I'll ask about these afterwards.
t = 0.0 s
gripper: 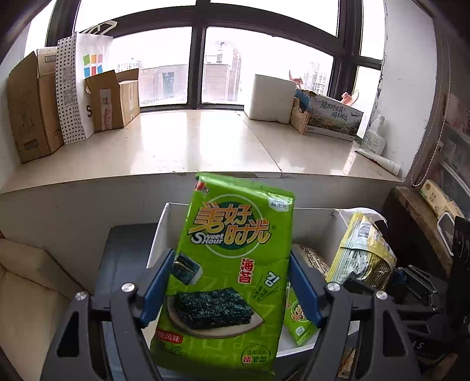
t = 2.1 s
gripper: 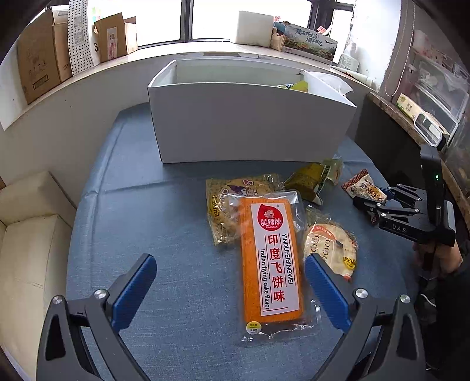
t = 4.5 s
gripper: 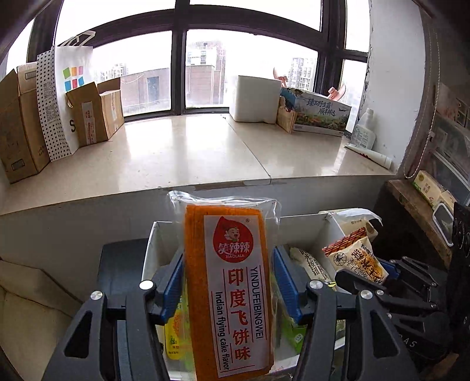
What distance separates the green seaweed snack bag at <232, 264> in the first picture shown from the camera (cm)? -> roughly 10cm
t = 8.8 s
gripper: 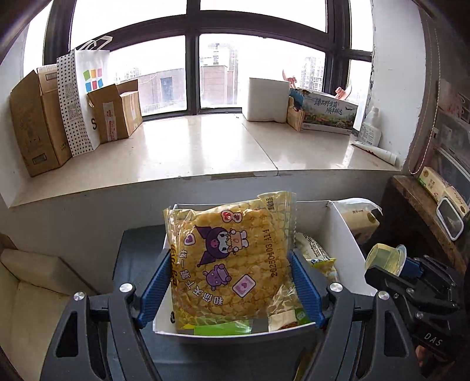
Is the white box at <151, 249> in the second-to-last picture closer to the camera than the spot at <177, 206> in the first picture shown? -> yes
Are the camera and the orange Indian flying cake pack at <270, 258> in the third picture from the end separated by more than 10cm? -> yes
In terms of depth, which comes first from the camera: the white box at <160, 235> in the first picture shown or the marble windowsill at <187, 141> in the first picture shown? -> the white box
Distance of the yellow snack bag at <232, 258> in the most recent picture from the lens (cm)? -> roughly 11cm
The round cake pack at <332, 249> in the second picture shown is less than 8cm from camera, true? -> no
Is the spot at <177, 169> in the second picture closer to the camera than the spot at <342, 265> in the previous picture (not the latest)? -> no
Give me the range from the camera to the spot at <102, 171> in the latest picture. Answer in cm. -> roughly 36cm
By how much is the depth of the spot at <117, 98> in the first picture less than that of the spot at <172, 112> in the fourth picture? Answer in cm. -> 32cm
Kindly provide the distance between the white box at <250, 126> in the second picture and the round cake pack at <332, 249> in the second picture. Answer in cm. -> roughly 18cm
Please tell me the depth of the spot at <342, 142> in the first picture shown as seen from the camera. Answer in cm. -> roughly 60cm
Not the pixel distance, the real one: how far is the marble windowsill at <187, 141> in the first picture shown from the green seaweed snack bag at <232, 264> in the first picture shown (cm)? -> roughly 38cm
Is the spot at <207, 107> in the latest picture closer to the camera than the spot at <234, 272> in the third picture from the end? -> no
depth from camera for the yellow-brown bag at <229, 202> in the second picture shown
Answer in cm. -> roughly 19cm
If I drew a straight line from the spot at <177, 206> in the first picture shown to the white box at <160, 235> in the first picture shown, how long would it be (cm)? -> roughly 5cm
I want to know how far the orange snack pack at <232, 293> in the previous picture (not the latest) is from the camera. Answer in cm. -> roughly 10cm
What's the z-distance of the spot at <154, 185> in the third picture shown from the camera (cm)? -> roughly 29cm
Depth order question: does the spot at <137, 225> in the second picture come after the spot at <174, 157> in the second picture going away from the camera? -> no
